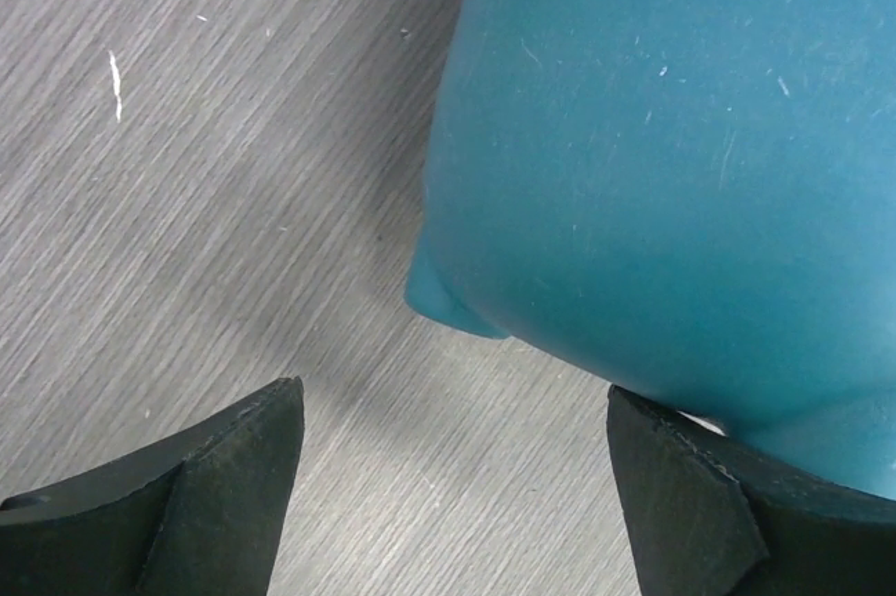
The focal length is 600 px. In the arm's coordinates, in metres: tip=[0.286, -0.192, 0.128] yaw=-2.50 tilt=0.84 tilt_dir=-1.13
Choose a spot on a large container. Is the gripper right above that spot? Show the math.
Large container: at (737, 173)
Where the gripper would land: (401, 349)
Error right in the picture ~ 0.039 m
Error up in the picture ~ 0.046 m
Picture right, in the arm's axes = (cos(yaw), sin(yaw)) = (cos(-2.50), sin(-2.50)) = (-0.801, -0.598)
Picture up, in the arm's axes = (-sin(yaw), cos(yaw)) = (0.598, -0.801)
Move = error right * picture right + error up * picture up = 0.039 * (-0.801, -0.598) + 0.046 * (0.598, -0.801) = (-0.004, -0.060) m
Goal = tip + move = (0.286, -0.192) + (-0.004, -0.060) = (0.282, -0.252) m
Distance to move = sqrt((-0.004)**2 + (-0.060)**2) = 0.060 m
Lined up (within 0.02 m)? 0.060 >= 0.02, so no
